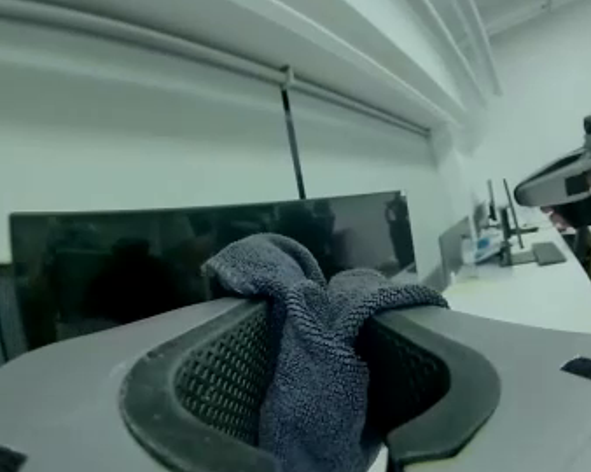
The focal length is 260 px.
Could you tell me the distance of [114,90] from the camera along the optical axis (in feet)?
1.71

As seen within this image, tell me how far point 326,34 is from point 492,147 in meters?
2.63

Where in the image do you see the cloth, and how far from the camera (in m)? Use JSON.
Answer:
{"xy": [312, 383], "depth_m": 0.100}

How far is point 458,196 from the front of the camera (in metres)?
2.07

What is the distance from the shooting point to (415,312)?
90mm

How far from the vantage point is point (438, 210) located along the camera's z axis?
2006 mm

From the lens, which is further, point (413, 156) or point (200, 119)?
point (413, 156)

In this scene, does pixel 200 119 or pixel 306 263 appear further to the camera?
pixel 200 119

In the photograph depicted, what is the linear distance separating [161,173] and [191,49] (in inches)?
15.74

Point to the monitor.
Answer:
(207,250)

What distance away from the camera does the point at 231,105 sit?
771 millimetres

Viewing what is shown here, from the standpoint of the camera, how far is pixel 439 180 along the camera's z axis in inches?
84.54

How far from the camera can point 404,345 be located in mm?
77

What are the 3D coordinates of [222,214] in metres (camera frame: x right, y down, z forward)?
(-0.069, -0.019, 0.247)

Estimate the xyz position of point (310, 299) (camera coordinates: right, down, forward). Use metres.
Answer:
(0.006, 0.025, 0.106)

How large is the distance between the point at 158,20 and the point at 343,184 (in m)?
0.94

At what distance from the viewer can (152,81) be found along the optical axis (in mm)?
589

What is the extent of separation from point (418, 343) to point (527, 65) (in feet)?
11.71

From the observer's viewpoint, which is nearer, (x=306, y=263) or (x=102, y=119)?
(x=306, y=263)
